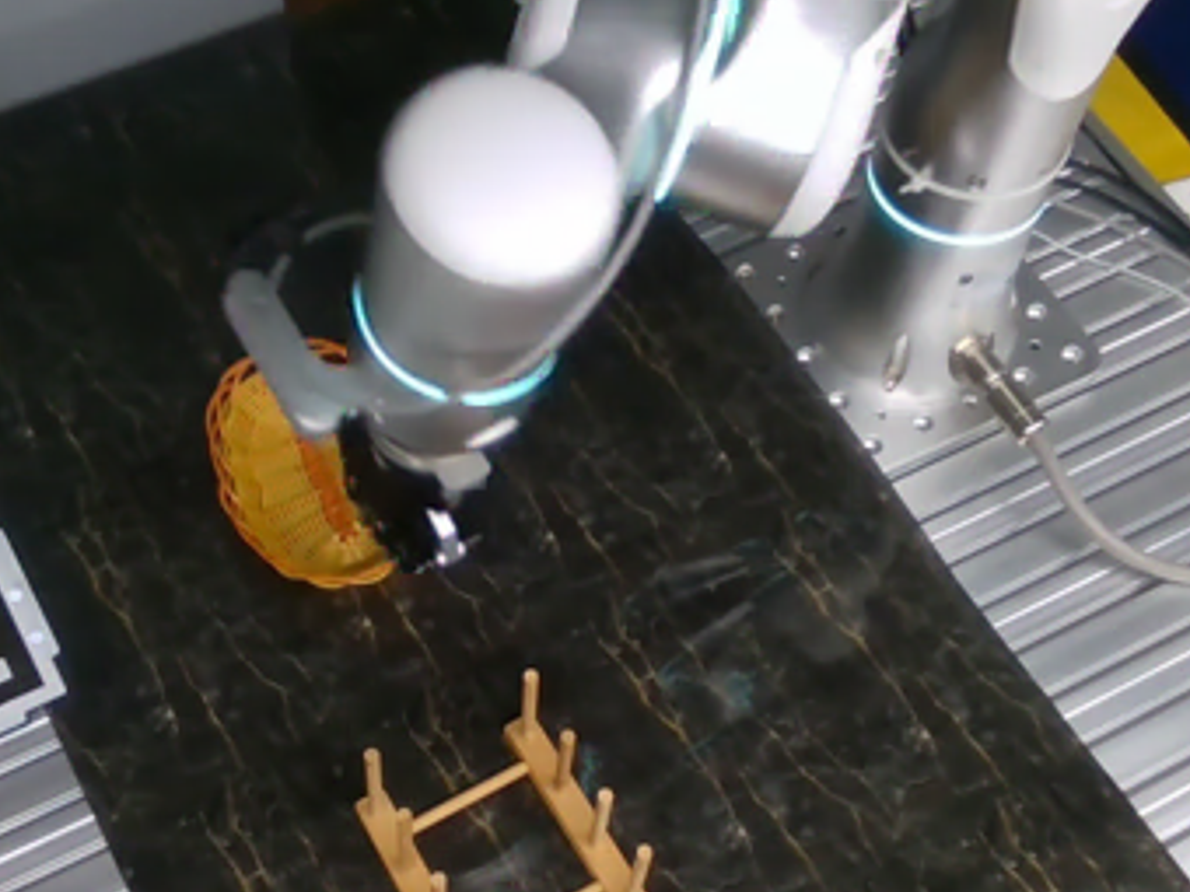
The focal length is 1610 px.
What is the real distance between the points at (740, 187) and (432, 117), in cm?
18.6
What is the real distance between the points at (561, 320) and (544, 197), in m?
0.106
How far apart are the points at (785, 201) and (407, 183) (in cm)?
20.1
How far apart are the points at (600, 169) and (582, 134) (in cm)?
1.4
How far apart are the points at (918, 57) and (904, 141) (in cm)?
5.5
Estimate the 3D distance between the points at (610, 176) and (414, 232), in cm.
8.2
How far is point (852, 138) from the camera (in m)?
0.712
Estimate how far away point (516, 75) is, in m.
0.604
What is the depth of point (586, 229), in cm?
61.8
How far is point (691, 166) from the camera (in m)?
0.724
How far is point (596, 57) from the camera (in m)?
0.618
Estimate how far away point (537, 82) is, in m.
0.605
